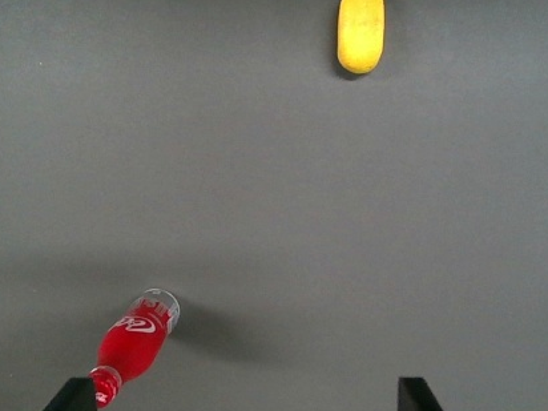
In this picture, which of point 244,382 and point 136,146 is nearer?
point 136,146

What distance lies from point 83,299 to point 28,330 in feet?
0.26

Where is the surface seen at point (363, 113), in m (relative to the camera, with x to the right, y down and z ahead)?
(0.097, -0.099, 0.556)

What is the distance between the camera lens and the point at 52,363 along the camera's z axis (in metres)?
0.61

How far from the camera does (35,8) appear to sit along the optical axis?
21.44 inches

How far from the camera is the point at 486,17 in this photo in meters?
0.54

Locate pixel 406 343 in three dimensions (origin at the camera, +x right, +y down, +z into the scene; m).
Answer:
(0.155, 0.163, 0.599)

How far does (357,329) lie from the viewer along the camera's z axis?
59.7 centimetres

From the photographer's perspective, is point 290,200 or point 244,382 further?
point 244,382

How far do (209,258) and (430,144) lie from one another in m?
0.28

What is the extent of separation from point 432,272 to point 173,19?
0.40 meters

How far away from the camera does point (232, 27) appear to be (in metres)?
0.54

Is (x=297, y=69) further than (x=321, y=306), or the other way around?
(x=321, y=306)

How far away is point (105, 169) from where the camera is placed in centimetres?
57.2

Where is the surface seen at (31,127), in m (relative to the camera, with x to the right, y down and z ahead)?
(-0.269, -0.087, 0.566)

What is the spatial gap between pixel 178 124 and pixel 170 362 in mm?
281

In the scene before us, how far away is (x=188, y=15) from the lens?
21.36 inches

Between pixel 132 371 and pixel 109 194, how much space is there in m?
0.21

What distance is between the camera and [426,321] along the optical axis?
0.59m

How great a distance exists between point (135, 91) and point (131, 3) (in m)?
0.09

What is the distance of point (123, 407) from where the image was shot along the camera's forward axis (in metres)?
0.62
